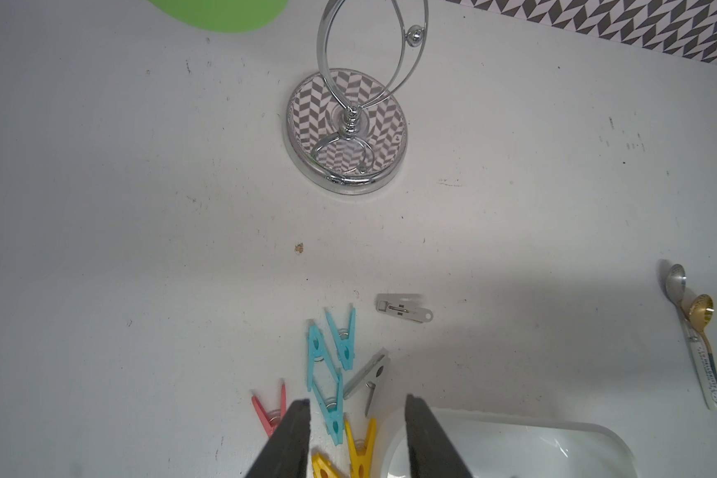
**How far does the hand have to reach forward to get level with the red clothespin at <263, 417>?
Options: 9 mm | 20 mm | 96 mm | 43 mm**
96 mm

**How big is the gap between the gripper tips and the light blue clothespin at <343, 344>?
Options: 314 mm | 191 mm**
191 mm

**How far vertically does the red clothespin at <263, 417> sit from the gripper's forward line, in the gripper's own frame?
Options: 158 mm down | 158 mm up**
158 mm down

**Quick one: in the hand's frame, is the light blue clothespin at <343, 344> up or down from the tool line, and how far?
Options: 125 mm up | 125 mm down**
125 mm down

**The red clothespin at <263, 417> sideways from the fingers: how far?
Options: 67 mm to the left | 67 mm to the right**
67 mm to the left

